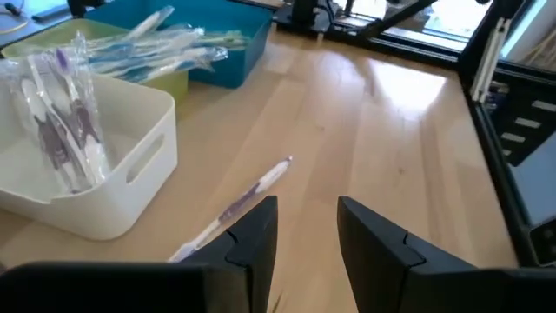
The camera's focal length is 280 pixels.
Should the end effector go left or right so it's aligned with the toothbrush seen at column 269, row 178? Format: JSON

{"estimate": "left"}

How far is the toothbrush seen at column 269, row 178 from where the picture was taken? Answer in cm. Format: JSON

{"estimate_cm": 32.6}

